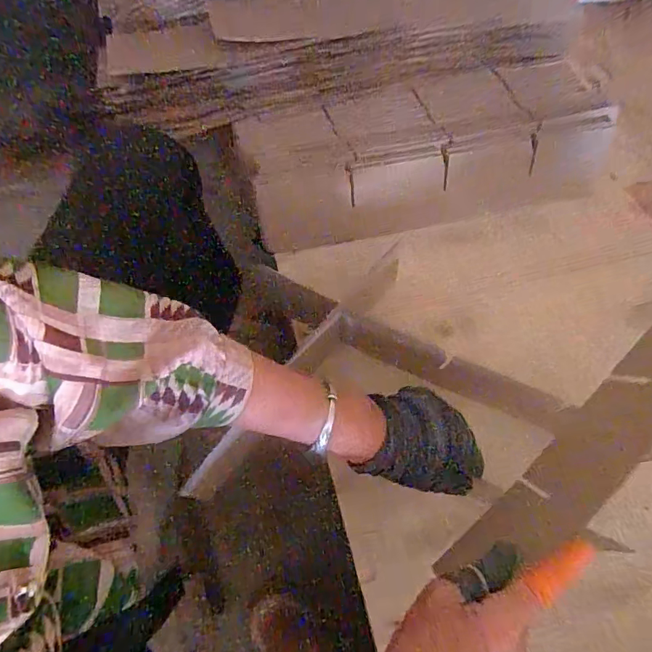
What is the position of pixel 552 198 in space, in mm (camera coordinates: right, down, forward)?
(327, -185, 659)

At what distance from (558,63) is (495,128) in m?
0.131

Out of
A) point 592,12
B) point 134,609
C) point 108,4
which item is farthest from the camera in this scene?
point 592,12

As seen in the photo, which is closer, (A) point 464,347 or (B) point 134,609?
(B) point 134,609

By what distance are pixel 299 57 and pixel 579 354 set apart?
0.534 metres

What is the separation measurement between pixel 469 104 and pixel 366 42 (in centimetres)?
15.8

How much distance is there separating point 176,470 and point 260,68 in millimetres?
492

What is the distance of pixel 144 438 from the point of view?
0.346 m

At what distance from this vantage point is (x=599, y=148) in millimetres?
639

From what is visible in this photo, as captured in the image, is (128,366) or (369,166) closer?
(128,366)

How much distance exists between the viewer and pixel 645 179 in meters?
0.680

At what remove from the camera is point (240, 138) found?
1.965 ft

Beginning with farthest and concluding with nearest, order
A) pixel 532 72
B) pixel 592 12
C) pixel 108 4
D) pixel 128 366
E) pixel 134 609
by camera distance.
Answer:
pixel 592 12, pixel 532 72, pixel 108 4, pixel 134 609, pixel 128 366

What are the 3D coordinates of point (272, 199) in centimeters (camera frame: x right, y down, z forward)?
(-7.3, -17.1, 61.6)

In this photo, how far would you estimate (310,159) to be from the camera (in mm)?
603

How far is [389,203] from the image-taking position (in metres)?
0.632

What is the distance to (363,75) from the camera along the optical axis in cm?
60.0

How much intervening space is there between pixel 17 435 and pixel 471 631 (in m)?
0.324

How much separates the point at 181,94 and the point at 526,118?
0.458m

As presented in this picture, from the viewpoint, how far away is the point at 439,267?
63.4 cm

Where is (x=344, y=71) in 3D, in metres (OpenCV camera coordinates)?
(0.025, -0.332, 0.595)

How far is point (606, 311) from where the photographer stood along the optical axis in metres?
0.628

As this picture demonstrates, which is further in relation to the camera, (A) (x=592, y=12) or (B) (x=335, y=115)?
(A) (x=592, y=12)
